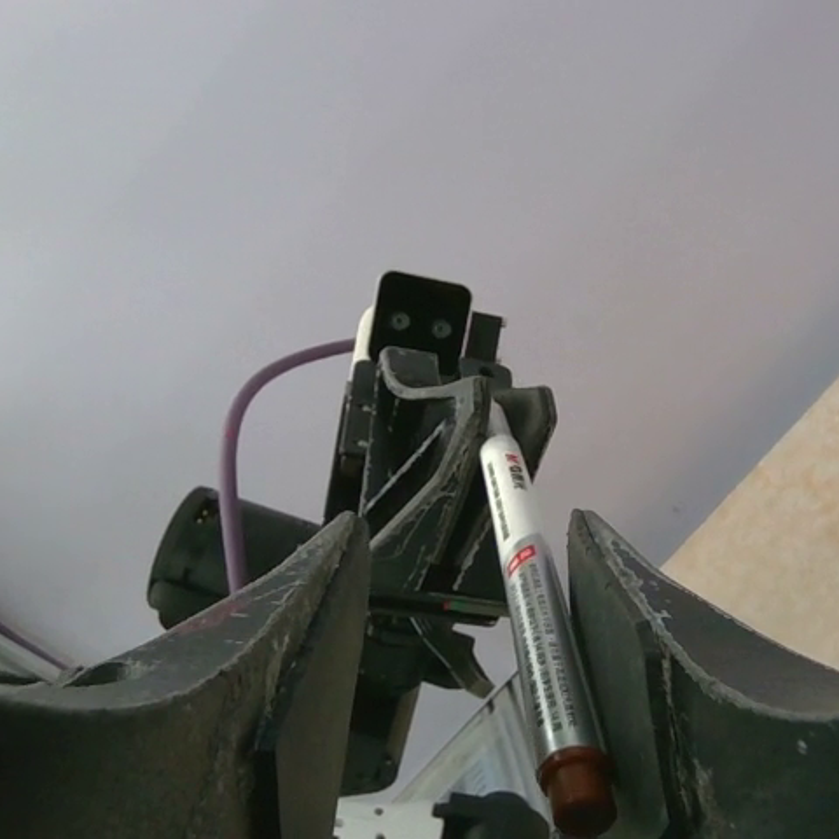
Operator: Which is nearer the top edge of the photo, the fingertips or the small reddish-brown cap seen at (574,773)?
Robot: the fingertips
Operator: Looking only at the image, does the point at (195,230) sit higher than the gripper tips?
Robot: yes
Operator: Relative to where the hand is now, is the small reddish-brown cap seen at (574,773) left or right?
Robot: right
